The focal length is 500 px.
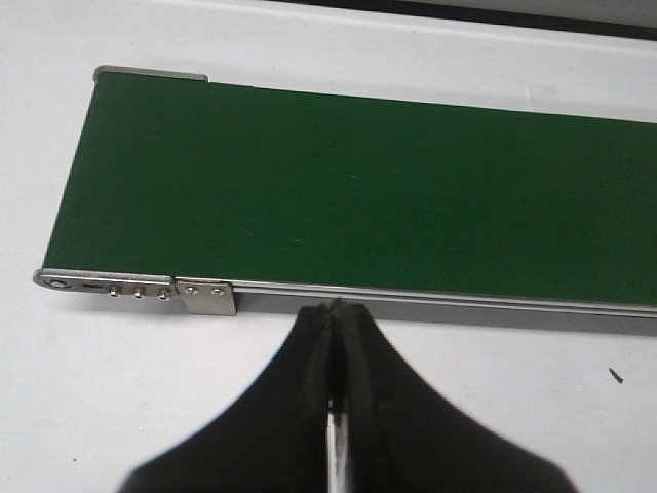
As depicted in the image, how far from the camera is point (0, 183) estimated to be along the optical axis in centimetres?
38.8

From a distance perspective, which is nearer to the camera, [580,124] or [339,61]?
[580,124]

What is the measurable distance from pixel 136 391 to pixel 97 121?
0.601 ft

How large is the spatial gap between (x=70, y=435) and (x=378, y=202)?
24.7 centimetres

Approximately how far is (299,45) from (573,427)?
0.39m

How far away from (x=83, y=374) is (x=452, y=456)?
1.104 ft

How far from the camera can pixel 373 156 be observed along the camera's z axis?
0.35 meters

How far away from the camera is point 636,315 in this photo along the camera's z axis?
0.34 m

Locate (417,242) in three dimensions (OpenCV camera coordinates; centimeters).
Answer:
(5.7, 1.2, 32.8)

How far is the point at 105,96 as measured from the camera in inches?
13.88

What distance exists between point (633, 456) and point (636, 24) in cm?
42.3

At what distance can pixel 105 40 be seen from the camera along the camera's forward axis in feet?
1.50

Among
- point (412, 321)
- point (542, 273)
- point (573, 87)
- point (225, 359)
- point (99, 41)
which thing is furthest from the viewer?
point (573, 87)

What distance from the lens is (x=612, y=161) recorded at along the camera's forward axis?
37.3 centimetres

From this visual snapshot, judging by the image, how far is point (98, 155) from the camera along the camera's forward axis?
33.3cm

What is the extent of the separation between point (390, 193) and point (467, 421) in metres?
0.28

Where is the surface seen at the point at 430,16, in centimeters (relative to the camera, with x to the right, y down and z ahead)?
(10.4, -21.2, 51.9)

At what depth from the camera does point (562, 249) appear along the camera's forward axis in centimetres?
33.7

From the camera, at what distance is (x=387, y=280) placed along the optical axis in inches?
12.40

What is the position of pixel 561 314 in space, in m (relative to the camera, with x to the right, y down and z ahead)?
(0.179, 0.070, 0.392)

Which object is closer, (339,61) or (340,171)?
(340,171)

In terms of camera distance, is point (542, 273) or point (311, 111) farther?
point (311, 111)

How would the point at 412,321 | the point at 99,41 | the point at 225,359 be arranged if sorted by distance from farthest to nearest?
the point at 99,41, the point at 412,321, the point at 225,359
